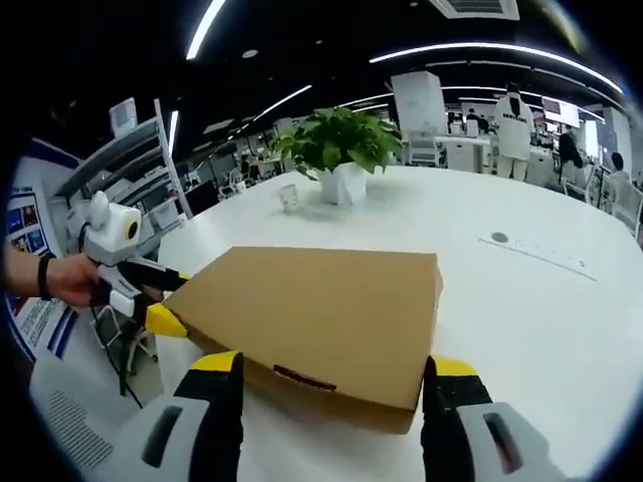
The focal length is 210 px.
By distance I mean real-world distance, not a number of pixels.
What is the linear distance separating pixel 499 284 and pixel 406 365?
0.257m

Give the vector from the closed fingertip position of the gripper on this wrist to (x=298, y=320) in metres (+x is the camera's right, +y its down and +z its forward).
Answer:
(-0.033, -0.015, 0.006)

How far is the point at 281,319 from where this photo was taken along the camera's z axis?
0.451ft

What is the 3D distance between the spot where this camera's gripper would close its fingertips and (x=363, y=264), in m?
0.074

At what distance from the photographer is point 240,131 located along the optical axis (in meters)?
4.822

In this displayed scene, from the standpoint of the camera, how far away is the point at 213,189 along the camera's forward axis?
7.581 ft

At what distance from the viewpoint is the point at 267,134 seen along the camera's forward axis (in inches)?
203.66

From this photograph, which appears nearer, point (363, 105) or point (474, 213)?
point (474, 213)

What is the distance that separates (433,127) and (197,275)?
5.465 meters

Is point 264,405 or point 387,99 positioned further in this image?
point 387,99

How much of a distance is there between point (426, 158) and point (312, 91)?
3.977m

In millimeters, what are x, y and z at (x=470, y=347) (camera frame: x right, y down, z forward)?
(152, 98, 183)

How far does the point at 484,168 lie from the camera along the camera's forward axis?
2337 mm

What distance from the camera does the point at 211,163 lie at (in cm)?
477.5

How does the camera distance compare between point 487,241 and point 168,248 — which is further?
point 168,248

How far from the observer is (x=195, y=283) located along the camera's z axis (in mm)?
217

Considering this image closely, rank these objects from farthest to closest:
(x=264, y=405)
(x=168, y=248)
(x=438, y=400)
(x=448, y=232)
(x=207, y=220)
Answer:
(x=207, y=220) > (x=168, y=248) > (x=448, y=232) > (x=264, y=405) > (x=438, y=400)

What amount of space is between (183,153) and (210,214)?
17.456 feet

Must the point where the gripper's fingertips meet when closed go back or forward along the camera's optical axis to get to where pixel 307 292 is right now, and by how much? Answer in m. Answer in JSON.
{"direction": "forward", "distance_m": 0.033}

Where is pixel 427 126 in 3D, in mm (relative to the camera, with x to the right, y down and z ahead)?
(2256, -3163, 3959)

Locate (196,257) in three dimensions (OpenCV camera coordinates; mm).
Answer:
(-431, -4, 575)

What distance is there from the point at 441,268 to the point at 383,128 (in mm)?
439

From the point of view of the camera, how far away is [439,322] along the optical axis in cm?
22.5

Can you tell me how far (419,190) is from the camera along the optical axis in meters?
0.631

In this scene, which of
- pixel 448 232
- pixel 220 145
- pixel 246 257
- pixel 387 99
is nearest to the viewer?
pixel 246 257

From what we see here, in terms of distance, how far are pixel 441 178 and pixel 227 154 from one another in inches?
236.54

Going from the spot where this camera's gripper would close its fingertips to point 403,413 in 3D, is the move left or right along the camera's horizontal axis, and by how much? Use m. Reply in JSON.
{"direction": "right", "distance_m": 0.021}
